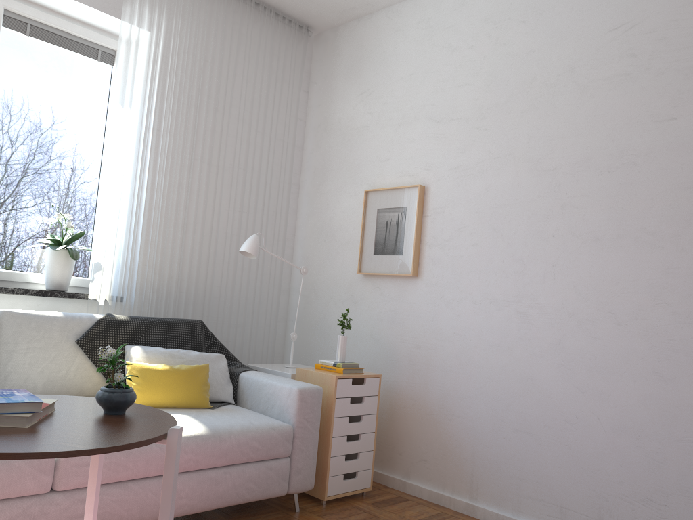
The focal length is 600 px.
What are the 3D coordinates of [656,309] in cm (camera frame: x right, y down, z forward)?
(131, 16, 252)

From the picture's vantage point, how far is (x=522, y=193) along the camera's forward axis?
9.89 feet

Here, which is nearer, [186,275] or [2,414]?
[2,414]

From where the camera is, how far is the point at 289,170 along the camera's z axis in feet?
13.3

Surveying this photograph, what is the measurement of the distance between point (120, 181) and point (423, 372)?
196 cm

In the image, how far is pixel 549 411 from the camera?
2.80 m

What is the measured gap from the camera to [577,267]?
2780 mm

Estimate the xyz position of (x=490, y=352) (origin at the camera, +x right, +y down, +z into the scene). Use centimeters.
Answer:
(73, 42, 305)

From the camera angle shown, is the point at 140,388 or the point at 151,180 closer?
the point at 140,388

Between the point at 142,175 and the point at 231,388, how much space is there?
1.28 metres

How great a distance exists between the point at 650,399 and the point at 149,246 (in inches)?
103

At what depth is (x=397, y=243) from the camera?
11.5 ft

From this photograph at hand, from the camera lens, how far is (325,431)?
2.99 metres

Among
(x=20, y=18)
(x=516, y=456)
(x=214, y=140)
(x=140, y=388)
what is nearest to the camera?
(x=140, y=388)

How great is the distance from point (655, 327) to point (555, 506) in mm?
931

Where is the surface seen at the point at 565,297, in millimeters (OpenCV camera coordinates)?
(1023, 127, 2804)

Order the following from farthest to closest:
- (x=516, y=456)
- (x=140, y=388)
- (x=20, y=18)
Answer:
(x=20, y=18) → (x=516, y=456) → (x=140, y=388)

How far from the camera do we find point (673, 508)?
2.40 m

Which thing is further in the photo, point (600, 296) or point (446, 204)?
point (446, 204)

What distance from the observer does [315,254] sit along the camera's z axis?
4.06m

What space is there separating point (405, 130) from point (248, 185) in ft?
3.45

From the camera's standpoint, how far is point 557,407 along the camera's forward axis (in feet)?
9.10

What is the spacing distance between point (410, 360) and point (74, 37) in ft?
8.57
